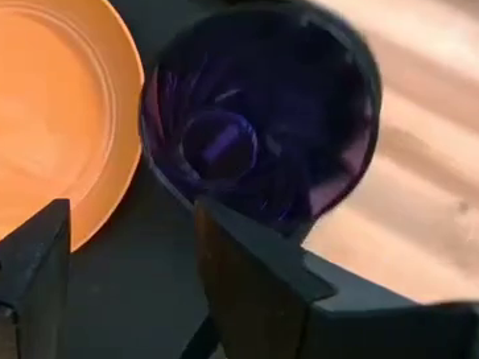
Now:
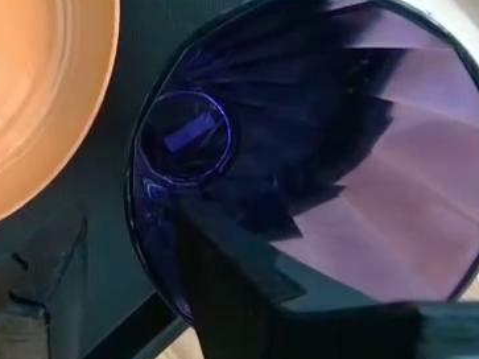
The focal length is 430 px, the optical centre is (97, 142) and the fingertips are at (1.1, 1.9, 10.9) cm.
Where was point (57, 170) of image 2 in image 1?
[110, 212]
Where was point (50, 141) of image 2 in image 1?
[106, 192]
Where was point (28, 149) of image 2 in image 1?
[88, 202]
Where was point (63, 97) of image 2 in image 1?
[113, 154]
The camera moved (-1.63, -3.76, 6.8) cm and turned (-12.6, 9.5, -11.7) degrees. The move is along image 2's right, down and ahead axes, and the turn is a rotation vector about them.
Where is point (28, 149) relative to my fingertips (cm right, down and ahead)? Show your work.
Same point in image 1: (88, 202)
Lens distortion: small
Without the rotation = (88, 202) rotated by (12.6, -9.5, 11.7) degrees = (14, 97)
Parallax in y = 97 - 149 = -52 px
Pixels from centre = 97 - 142 = -45 px
Depth = (focal length · move down - pixels from centre · move ahead) / parallax = (430 · (-3.76) - (-45) · 6.8) / (-52) = (-1616.8 - (-306)) / (-52) = -1310.8 / (-52) = 25.2 cm
Right of the camera = (x - centre x) · depth / focal length = (28 - 97) · 25.2 / 430 = -4.0 cm
Down from the camera = (y - centre y) · depth / focal length = (149 - 142) · 25.2 / 430 = 0.4 cm
Offset = (right, down, depth) - fingertips = (-4.0, 0.4, 25.2) - (1.1, 1.9, 10.9) = (-5.1, -1.5, 14.3) cm
Between the fingers? no
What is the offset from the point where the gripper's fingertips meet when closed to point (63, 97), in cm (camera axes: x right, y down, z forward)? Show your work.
Same point in image 1: (113, 154)
Lens distortion: small
Without the rotation = (113, 154) rotated by (12.6, -9.5, 11.7) degrees = (48, 54)
Parallax in y = 54 - 97 = -43 px
Pixels from centre = 54 - 142 = -88 px
Depth = (focal length · move down - pixels from centre · move ahead) / parallax = (430 · (-3.76) - (-88) · 6.8) / (-43) = (-1616.8 - (-598.4)) / (-43) = -1018.4 / (-43) = 23.7 cm
Right of the camera = (x - centre x) · depth / focal length = (63 - 97) · 23.7 / 430 = -1.9 cm
Down from the camera = (y - centre y) · depth / focal length = (97 - 142) · 23.7 / 430 = -2.5 cm
Offset = (right, down, depth) - fingertips = (-1.9, -2.5, 23.7) - (1.1, 1.9, 10.9) = (-3.0, -4.4, 12.8) cm
Between the fingers? no
